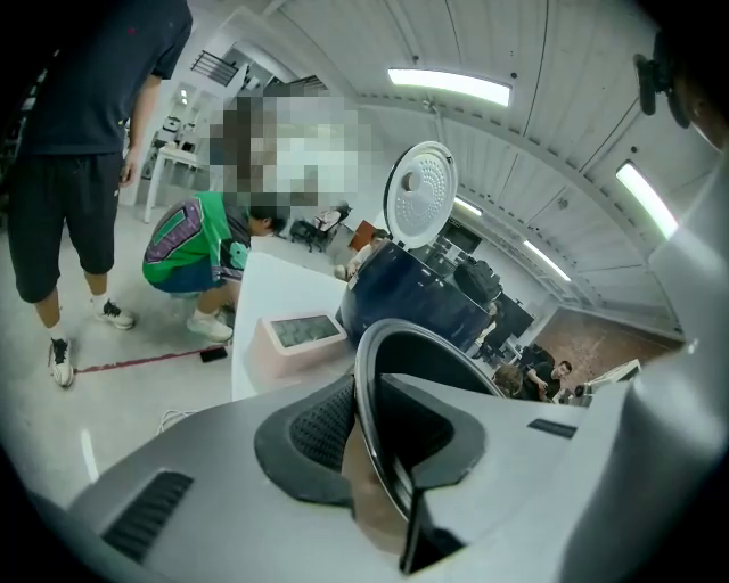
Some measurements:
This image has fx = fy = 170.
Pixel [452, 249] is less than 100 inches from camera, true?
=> No
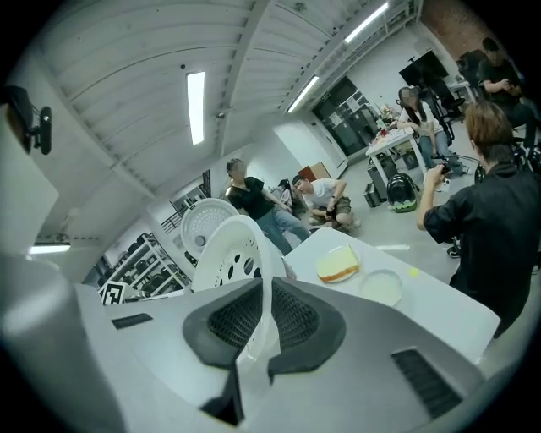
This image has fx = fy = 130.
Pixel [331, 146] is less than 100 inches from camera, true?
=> No
